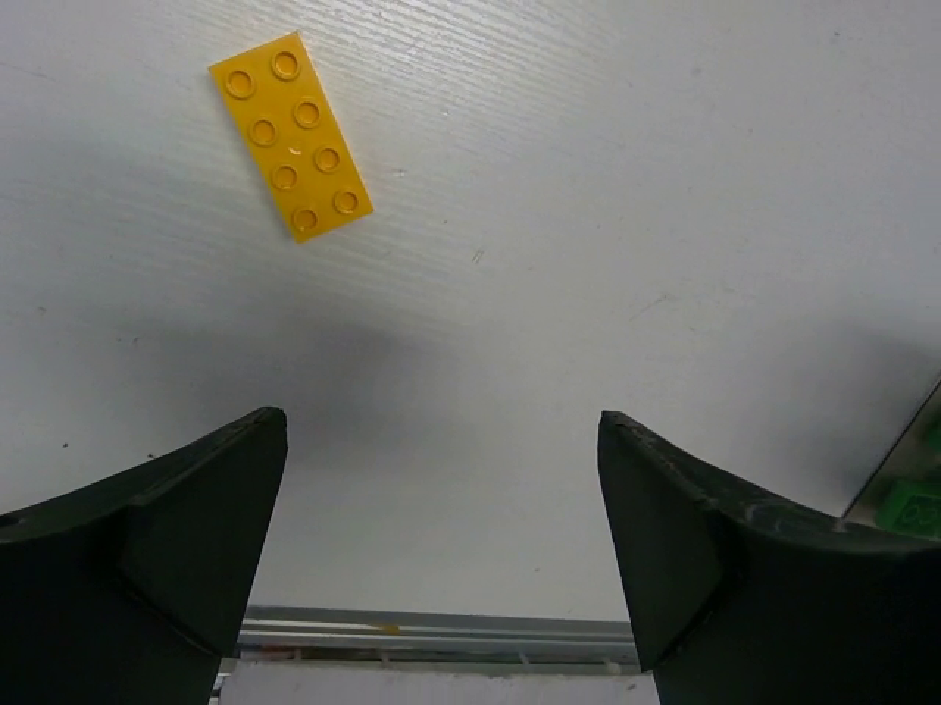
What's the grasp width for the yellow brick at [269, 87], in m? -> The yellow brick at [269, 87] is approximately 0.031 metres in width.
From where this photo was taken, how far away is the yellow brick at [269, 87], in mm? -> The yellow brick at [269, 87] has a depth from the camera of 190 millimetres.
